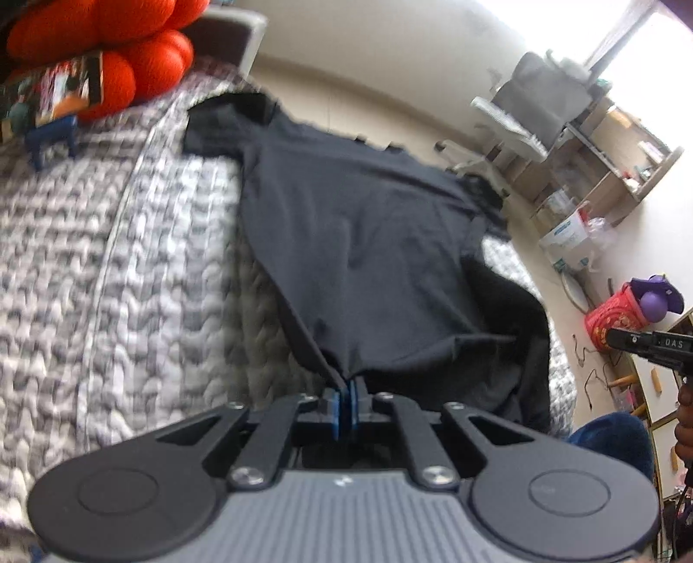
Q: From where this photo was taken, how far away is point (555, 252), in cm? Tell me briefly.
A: Seen from the camera, point (555, 252) lies at a depth of 172.5 cm.
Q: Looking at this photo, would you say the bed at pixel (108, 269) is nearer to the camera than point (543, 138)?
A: Yes
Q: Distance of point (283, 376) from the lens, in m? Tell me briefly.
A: Point (283, 376) has a depth from the camera of 0.249 m.
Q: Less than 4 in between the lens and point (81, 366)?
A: No
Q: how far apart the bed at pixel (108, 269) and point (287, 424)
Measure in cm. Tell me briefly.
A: The Euclidean distance from the bed at pixel (108, 269) to point (287, 424) measures 25.4 cm.
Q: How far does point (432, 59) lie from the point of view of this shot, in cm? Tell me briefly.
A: The depth of point (432, 59) is 176.6 cm.
